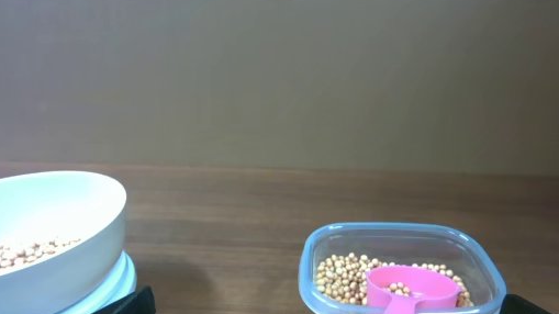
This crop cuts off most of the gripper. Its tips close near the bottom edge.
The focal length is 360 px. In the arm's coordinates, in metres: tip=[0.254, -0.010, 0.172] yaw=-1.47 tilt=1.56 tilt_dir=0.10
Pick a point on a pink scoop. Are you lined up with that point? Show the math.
Pink scoop: pixel (429, 289)
Going straight down, the gripper lands: below the picture
Offset right in the picture ≈ 0.096 m
Offset up in the picture ≈ 0.173 m
Picture right, in the arm's axes = (cos(yaw), sin(yaw)) = (cos(-1.47), sin(-1.47)) = (0.101, -0.995)
Picture up, in the arm's axes = (-sin(yaw), cos(yaw)) = (0.995, 0.101)
Move = offset right × picture right + offset up × picture up = 0.096 × (0.101, -0.995) + 0.173 × (0.995, 0.101) = (0.182, -0.078) m
Target = tip + move = (0.254, -0.010) + (0.182, -0.078) = (0.436, -0.088) m
Distance to move = √(0.182² + (-0.078)²) = 0.198 m
Lined up (within 0.02 m)? 0.198 ≥ 0.02, so no
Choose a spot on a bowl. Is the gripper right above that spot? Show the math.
Bowl: pixel (38, 206)
Going straight down, the gripper lands: below the picture
Offset right in the picture ≈ -0.281 m
Offset up in the picture ≈ 0.228 m
Picture right, in the arm's axes = (cos(yaw), sin(yaw)) = (cos(-1.47), sin(-1.47)) = (0.101, -0.995)
Picture up, in the arm's axes = (-sin(yaw), cos(yaw)) = (0.995, 0.101)
Move = offset right × picture right + offset up × picture up = -0.281 × (0.101, -0.995) + 0.228 × (0.995, 0.101) = (0.198, 0.303) m
Target = tip + move = (0.254, -0.010) + (0.198, 0.303) = (0.452, 0.293) m
Distance to move = √(0.198² + 0.303²) = 0.362 m
Lined up (within 0.02 m)? 0.362 ≥ 0.02, so no
